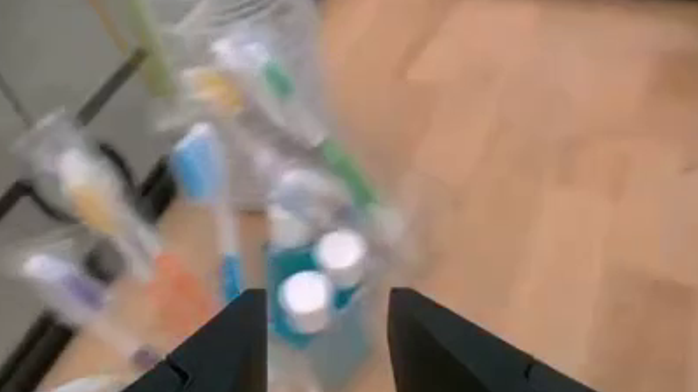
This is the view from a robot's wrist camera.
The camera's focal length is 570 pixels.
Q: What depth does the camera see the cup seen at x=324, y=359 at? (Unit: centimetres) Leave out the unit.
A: 29.8
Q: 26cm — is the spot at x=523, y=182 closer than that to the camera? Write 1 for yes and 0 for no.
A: 0
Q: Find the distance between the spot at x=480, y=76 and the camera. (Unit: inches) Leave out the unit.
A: 19.0
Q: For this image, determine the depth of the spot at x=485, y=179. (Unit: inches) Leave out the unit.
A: 16.4
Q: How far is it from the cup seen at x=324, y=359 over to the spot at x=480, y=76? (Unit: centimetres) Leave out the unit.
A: 28.7
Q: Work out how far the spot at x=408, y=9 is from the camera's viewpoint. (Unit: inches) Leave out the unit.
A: 21.7
